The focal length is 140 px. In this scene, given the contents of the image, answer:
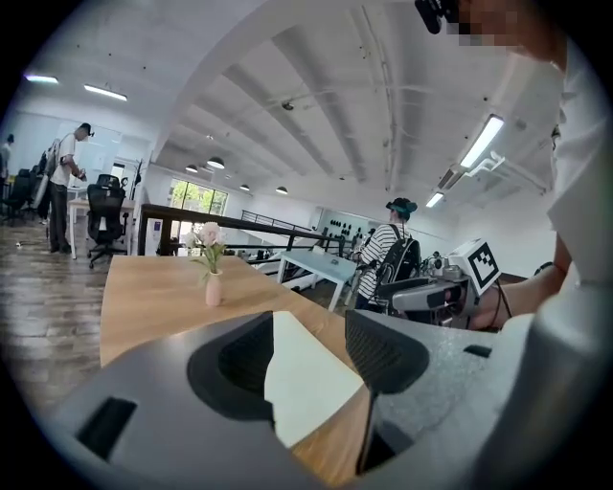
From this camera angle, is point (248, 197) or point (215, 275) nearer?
point (215, 275)

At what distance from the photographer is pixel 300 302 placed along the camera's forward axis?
682 mm

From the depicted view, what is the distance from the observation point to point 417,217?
4.819m

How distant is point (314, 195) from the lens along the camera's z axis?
631.4 centimetres

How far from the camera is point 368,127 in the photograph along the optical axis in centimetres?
264.2

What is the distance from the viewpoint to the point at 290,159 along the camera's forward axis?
18.510 ft

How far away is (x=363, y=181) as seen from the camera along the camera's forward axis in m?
5.635

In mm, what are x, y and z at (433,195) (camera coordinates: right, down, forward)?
(3435, -1281, 3120)

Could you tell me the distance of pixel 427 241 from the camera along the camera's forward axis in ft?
15.201

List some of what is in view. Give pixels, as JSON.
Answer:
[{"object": "book", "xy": [309, 374]}]

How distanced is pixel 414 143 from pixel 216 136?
237.19 inches

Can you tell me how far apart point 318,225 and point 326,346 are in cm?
588.6

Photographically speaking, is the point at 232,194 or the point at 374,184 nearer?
the point at 374,184

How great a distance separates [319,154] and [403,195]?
3669 mm

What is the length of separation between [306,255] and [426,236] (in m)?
5.366

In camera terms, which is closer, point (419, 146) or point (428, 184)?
point (419, 146)

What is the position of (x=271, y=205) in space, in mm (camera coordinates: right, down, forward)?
(-1778, -1820, 6834)

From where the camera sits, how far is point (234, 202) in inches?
262.28
